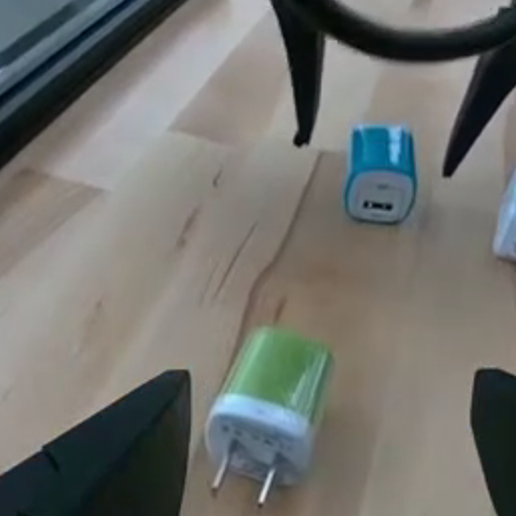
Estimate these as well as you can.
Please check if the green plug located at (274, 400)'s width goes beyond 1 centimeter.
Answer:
yes
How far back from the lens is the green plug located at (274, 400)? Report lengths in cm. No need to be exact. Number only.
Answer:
17
